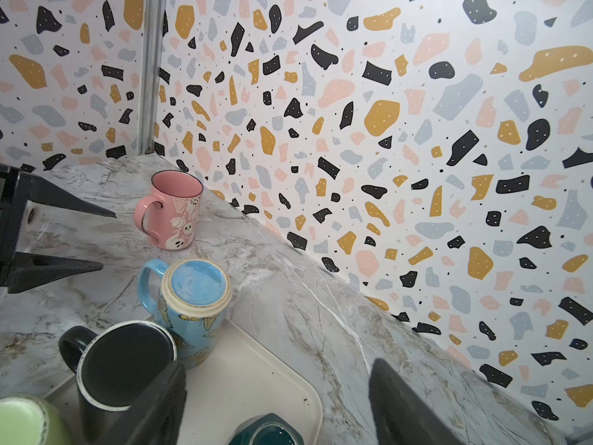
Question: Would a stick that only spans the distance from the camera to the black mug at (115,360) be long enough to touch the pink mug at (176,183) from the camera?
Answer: No

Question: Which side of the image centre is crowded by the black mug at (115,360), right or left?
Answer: Left

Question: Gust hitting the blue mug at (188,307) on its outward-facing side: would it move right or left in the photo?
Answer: Right

